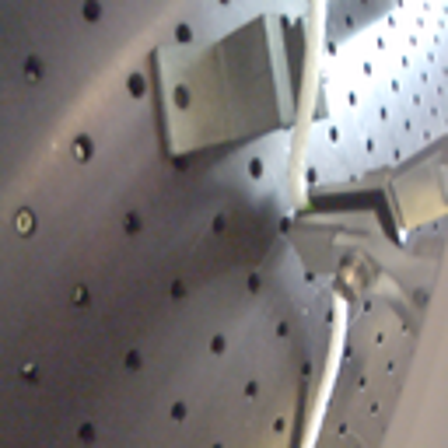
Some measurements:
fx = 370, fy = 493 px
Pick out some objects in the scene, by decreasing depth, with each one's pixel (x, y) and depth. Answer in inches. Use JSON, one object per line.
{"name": "white cable", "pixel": [316, 418], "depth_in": 6.6}
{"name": "white cable", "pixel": [302, 131], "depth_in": 5.0}
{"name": "metal angle bracket", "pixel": [243, 85], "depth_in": 5.0}

